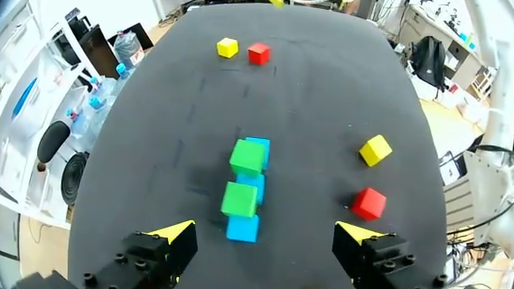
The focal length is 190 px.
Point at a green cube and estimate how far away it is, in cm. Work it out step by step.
Location: (240, 196)
Edges: (223, 197), (255, 203)
Size in pixels = √((255 - 223)² + (203 - 197)²) = 33 px
True size ≈ 3.1 cm
Depth = focal length · true size / size in pixels = 190 · 3.1 / 33 = 17.8 cm
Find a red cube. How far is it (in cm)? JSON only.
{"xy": [369, 205], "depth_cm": 20.1}
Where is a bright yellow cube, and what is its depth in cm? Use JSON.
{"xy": [226, 46], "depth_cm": 33.1}
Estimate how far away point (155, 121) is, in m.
0.289
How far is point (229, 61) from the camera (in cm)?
35.0
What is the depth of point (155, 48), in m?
0.398
